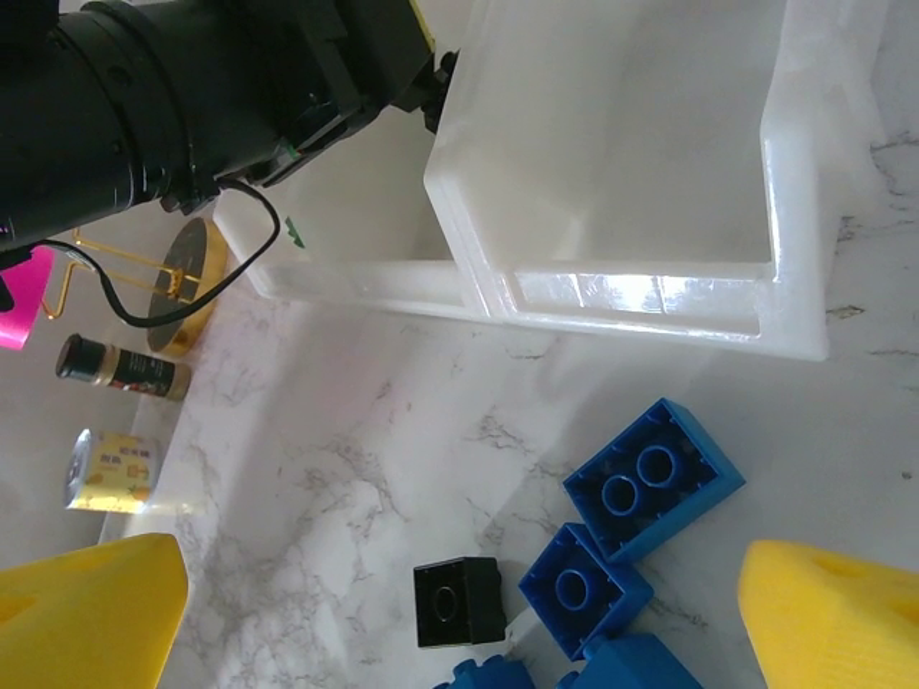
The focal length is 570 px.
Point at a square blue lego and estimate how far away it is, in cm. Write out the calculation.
Position in the image: (662, 474)
Edges: (588, 527), (710, 436)
Size in the image = √((710 − 588)² + (527 − 436)²) = 152 px
Physical size ≈ 5.0 cm
Distance from the camera = focal length × physical size ÷ size in the image = 570 × 5.0 ÷ 152 = 18.8 cm
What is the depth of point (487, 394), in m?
0.271
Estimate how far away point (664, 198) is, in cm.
22.7
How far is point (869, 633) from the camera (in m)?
0.066
